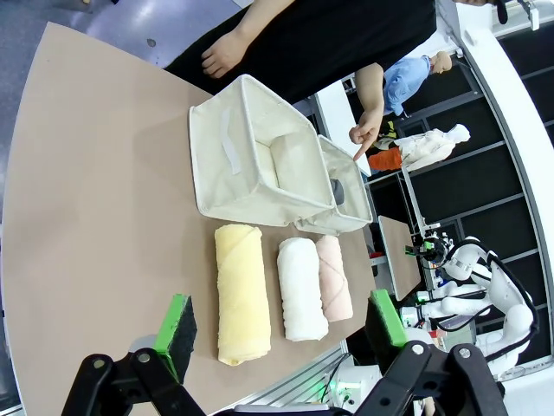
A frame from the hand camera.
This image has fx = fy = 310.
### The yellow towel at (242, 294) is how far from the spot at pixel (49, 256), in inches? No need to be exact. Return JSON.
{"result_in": 11}

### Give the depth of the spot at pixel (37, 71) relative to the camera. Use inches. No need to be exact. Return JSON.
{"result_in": 12}

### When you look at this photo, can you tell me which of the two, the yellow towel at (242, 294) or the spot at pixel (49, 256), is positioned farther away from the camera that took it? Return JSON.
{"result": "yellow towel at (242, 294)"}

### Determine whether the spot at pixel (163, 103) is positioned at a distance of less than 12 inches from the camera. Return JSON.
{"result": false}

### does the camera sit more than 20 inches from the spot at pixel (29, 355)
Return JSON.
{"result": false}

